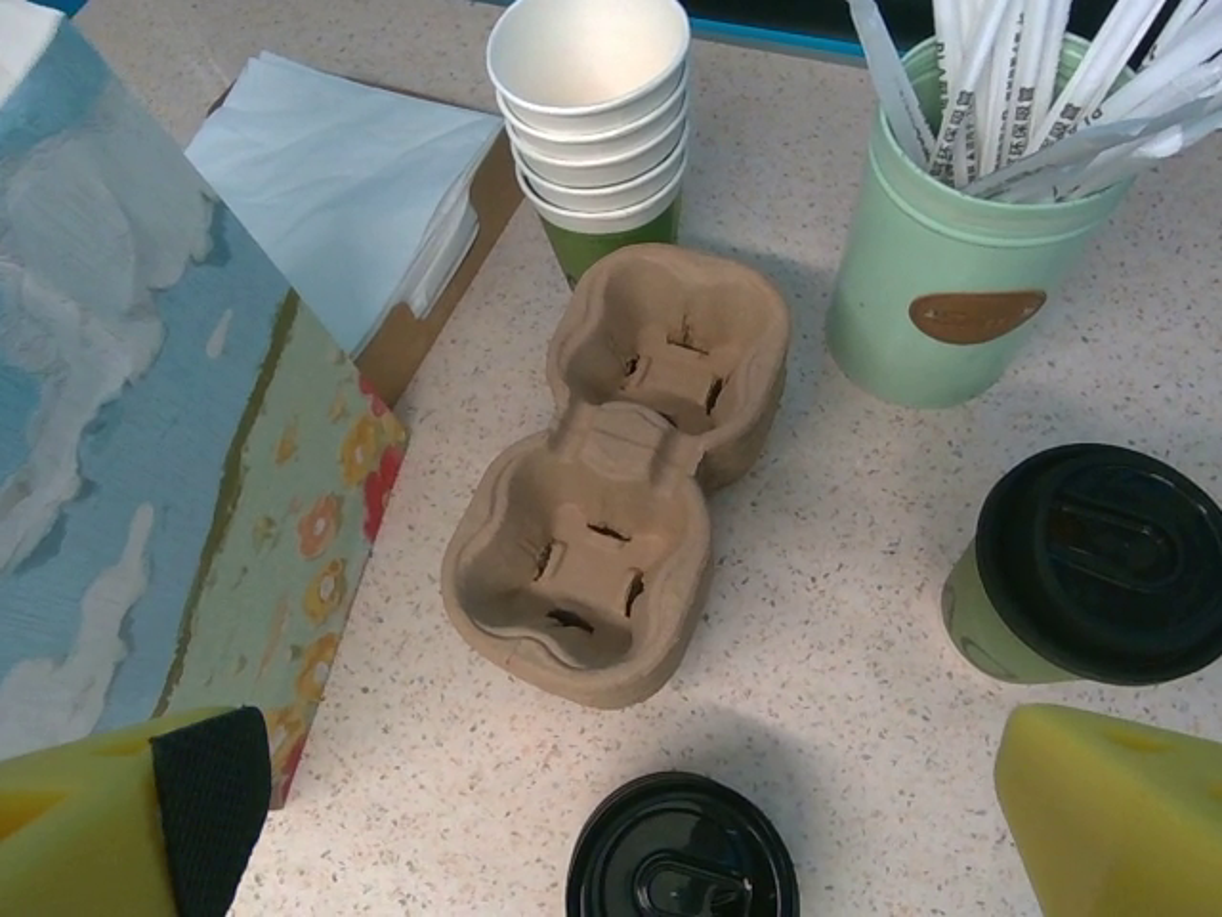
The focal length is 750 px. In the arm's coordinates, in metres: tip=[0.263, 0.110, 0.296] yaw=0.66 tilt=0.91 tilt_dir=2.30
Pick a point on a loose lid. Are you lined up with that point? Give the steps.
Loose lid: pixel (680, 854)
Going straight down, the gripper lands at: (679, 801)
Error right in the image ≈ 0.000 m
Error up in the image ≈ -0.020 m
Image right, in the arm's axes = (cos(yaw), sin(yaw)) = (cos(0.66), sin(0.66)) = (0.790, 0.613)
Image up, in the arm's axes = (-sin(yaw), cos(yaw)) = (-0.613, 0.790)
Move = error right * image right + error up * image up = 0.000 * (0.790, 0.613) + (-0.020) * (-0.613, 0.790) = (0.012, -0.016) m
Goal = tip + move = (0.263, 0.110) + (0.012, -0.016) = (0.275, 0.094) m
Length of the move = sqrt(0.012^2 + (-0.016)^2) = 0.02000 m
Lined up (within 0.02 m)? 0.02000 >= 0.02, so no
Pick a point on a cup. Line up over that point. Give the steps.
Cup: pixel (1079, 564)
Going straight down, the gripper lands at: (679, 801)
Error right in the image ≈ 0.144 m
Error up in the image ≈ 0.071 m
Image right, in the arm's axes = (cos(yaw), sin(yaw)) = (cos(0.66), sin(0.66)) = (0.790, 0.613)
Image up, in the arm's axes = (-sin(yaw), cos(yaw)) = (-0.613, 0.790)
Move = error right * image right + error up * image up = 0.144 * (0.790, 0.613) + 0.071 * (-0.613, 0.790) = (0.070, 0.144) m
Goal = tip + move = (0.263, 0.110) + (0.070, 0.144) = (0.333, 0.254) m
Length of the move = sqrt(0.070^2 + 0.144^2) = 0.160 m
Lined up before moving (within 0.02 m)? 0.160 >= 0.02, so no
